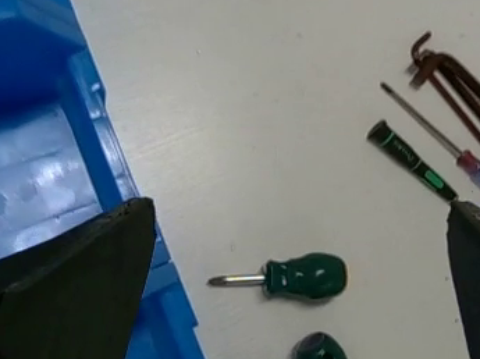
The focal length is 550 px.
How far is the bin seen at column 9, row 181 from me, looking through this camera in cm? 34.4 cm.
Lateral shift needed to align the end effector with the bin seen at column 9, row 181 in cm? Left by 19.2 cm.
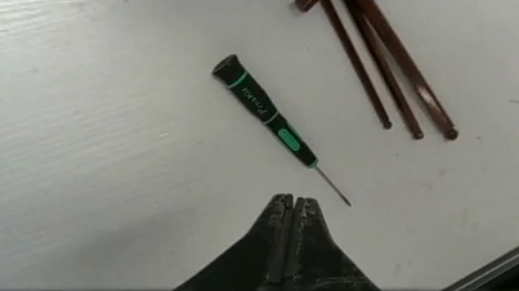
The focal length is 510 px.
How far is the black precision screwdriver seen at column 265, row 113 from me, looking through this camera in cm? 33.6 cm.
Lateral shift needed to align the end effector with the black precision screwdriver seen at column 265, row 113 in cm? Left by 2.7 cm.
